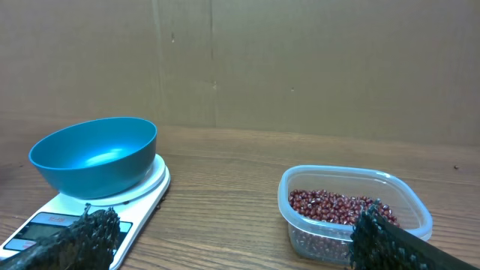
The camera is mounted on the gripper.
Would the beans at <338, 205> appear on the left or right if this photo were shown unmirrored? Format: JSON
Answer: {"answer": "right"}
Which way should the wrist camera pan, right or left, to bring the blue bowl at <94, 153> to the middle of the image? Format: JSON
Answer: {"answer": "left"}
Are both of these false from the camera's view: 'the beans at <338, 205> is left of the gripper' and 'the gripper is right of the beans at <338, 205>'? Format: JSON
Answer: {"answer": "yes"}
